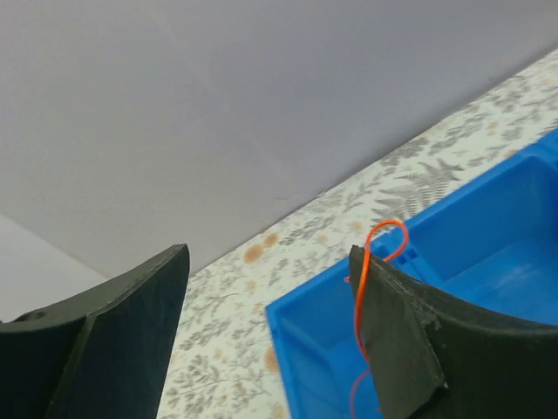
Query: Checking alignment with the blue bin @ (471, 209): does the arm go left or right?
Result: right
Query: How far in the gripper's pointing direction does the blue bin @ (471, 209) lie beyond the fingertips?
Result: 0.13 meters
